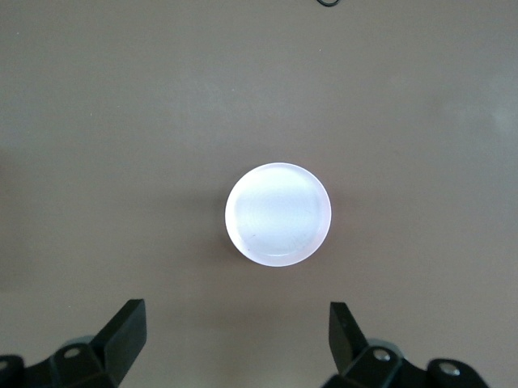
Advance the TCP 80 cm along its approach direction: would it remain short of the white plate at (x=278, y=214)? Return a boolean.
false
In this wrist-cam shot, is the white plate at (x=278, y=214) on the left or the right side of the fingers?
right
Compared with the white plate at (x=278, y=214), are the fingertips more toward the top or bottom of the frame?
bottom
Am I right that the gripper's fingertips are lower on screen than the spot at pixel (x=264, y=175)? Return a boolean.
true
